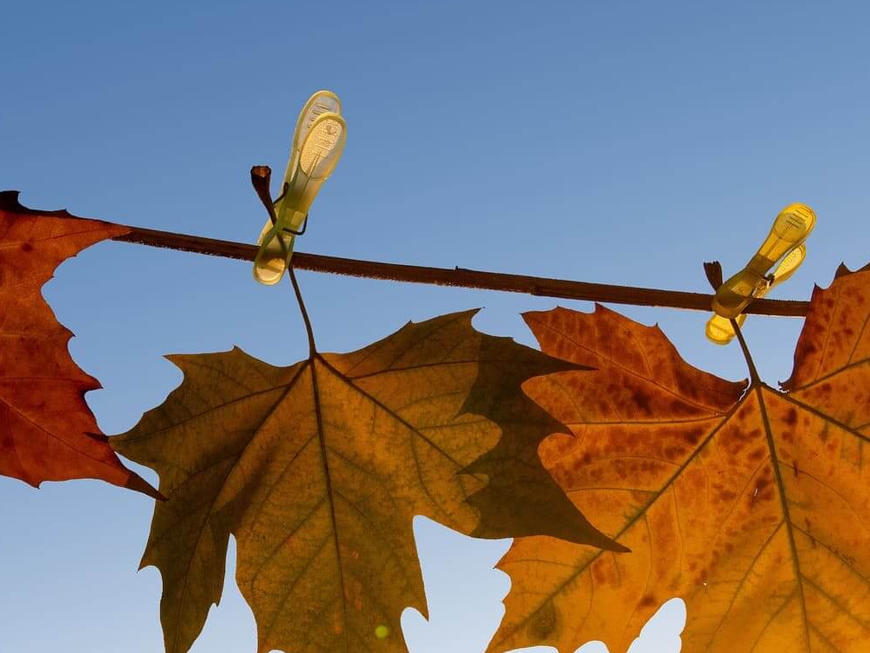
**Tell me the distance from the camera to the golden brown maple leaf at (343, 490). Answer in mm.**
524 millimetres

